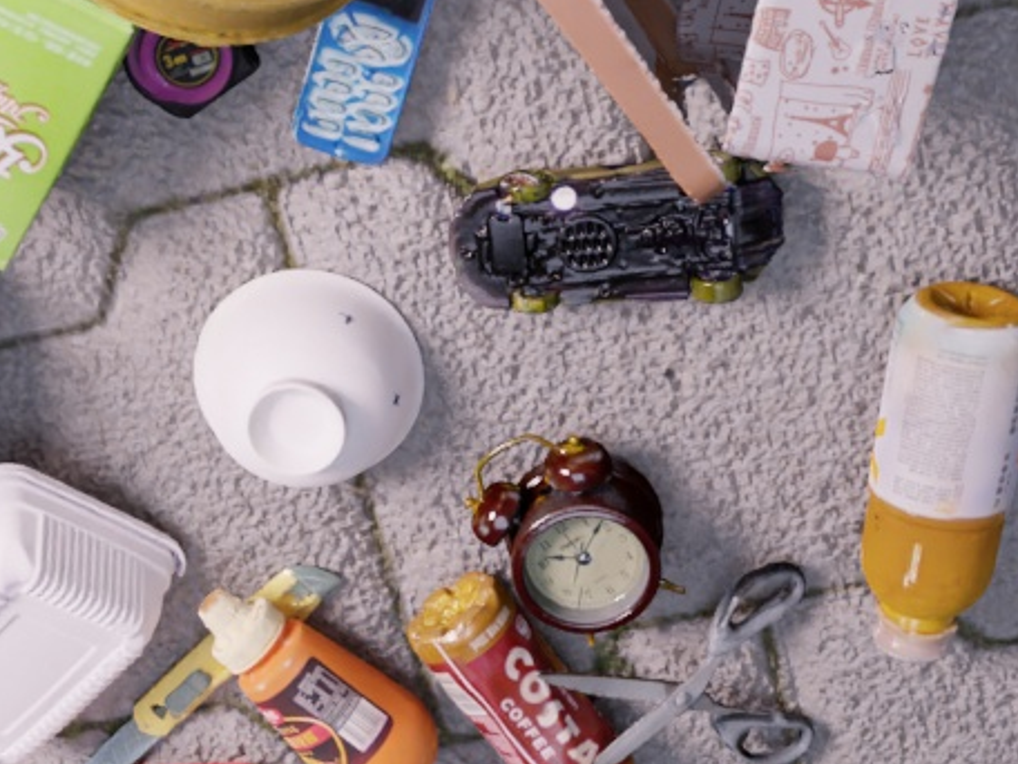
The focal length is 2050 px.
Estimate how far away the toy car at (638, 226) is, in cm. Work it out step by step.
Edge pixels: (450, 240), (783, 226)
Physical span ≈ 15.8 cm
Apparent span = √((783 − 450)² + (240 − 226)²) = 333 px
Depth = focal length × physical span ÷ apparent span = 2050 × 15.8 ÷ 333 = 97.3 cm
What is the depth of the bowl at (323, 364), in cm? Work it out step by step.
Edge pixels: (191, 377), (425, 377)
Physical span ≈ 11.6 cm
Apparent span = 425 − 191 = 234 px
Depth = focal length × physical span ÷ apparent span = 2050 × 11.6 ÷ 234 = 101.6 cm
